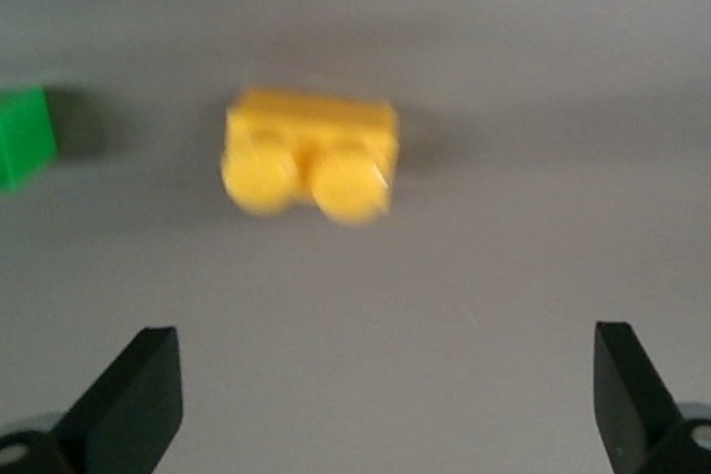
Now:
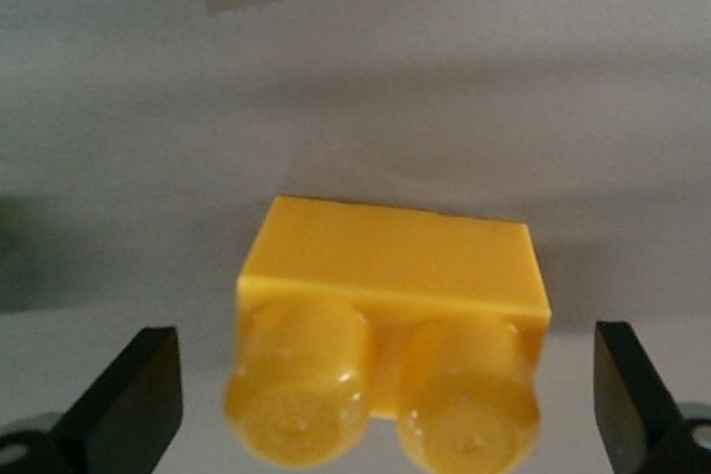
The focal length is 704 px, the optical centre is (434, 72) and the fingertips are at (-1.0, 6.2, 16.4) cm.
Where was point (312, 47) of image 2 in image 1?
[271, 2]
